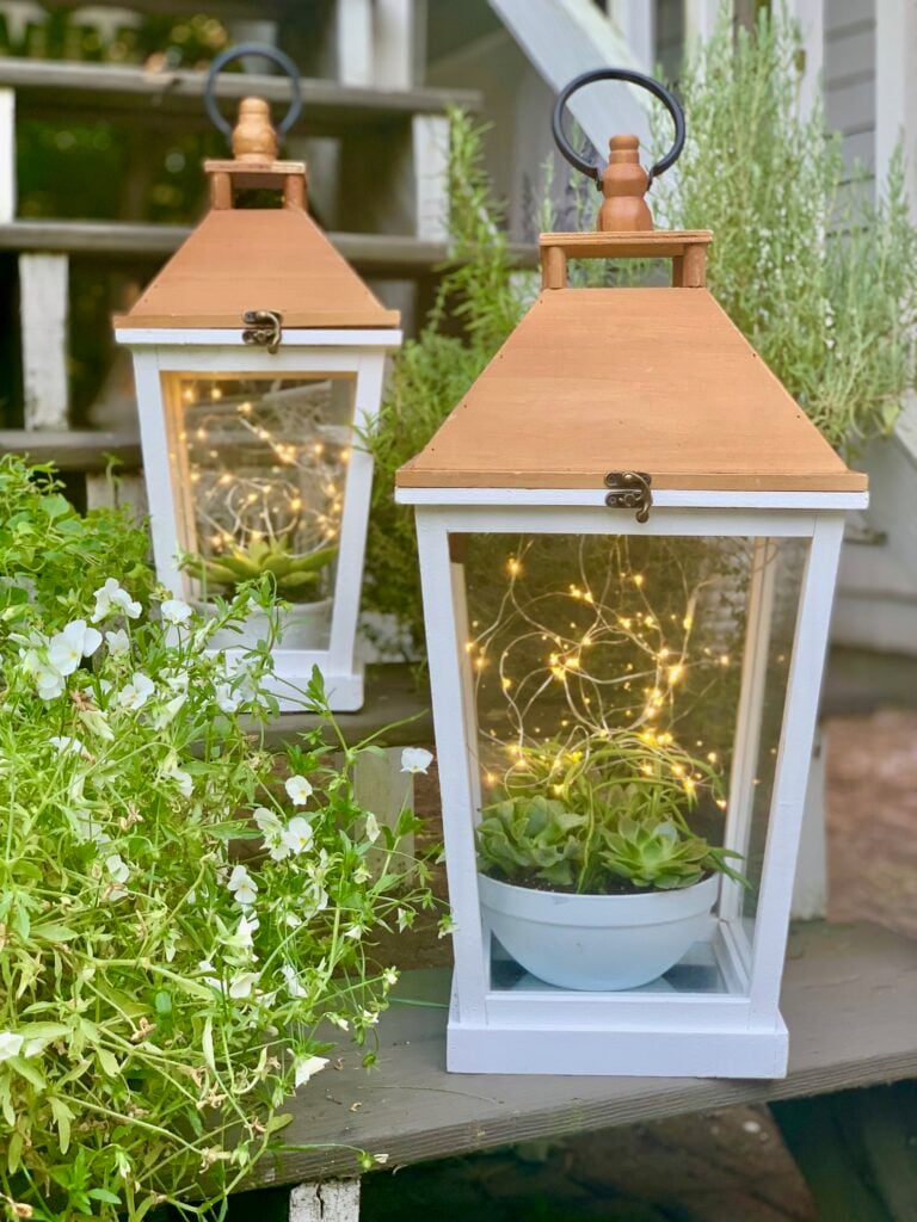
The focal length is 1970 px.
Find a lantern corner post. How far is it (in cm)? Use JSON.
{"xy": [454, 759], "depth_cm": 106.9}
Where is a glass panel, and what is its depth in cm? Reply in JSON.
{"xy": [631, 717], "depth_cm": 113.7}
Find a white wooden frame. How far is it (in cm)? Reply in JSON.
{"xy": [746, 968], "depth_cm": 111.2}
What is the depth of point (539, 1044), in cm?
110.1
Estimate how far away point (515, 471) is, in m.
1.02
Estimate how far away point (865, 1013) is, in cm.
120.4
